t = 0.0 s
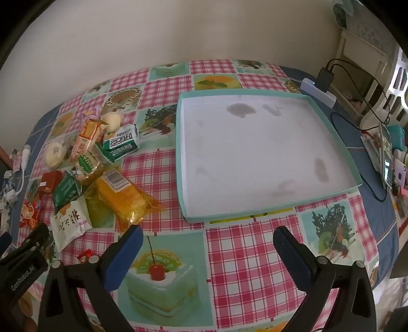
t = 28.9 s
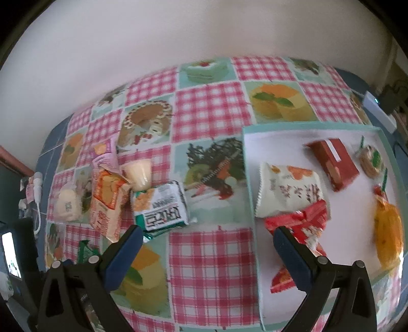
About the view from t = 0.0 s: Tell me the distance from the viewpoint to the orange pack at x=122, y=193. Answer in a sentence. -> The depth of the orange pack at x=122, y=193 is 0.158 metres.
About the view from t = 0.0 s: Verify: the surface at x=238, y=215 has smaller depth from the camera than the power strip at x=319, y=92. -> yes
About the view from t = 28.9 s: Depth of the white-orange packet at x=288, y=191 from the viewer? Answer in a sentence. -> From where the picture was taken, the white-orange packet at x=288, y=191 is about 0.147 metres away.
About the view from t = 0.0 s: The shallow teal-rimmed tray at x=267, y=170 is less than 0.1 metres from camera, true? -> no
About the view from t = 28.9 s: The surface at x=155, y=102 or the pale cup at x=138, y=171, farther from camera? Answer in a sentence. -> Of the surface at x=155, y=102 and the pale cup at x=138, y=171, the one sitting further away is the surface at x=155, y=102.
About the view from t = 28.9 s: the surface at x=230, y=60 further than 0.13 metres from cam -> yes
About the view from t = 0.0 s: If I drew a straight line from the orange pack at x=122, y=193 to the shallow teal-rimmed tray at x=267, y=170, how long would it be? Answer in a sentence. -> The Euclidean distance from the orange pack at x=122, y=193 to the shallow teal-rimmed tray at x=267, y=170 measures 0.187 metres.
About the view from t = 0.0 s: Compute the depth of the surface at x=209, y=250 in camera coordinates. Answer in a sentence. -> From where the picture was taken, the surface at x=209, y=250 is about 0.161 metres away.
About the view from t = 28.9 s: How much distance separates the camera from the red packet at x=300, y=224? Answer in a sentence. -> The estimated depth of the red packet at x=300, y=224 from the camera is 0.120 metres.
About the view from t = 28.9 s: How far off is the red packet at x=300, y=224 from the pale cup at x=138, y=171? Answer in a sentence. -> Taking depth into account, the pale cup at x=138, y=171 and the red packet at x=300, y=224 are 0.183 metres apart.
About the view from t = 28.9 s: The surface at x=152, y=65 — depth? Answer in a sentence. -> The z-distance from the camera to the surface at x=152, y=65 is 0.299 metres.
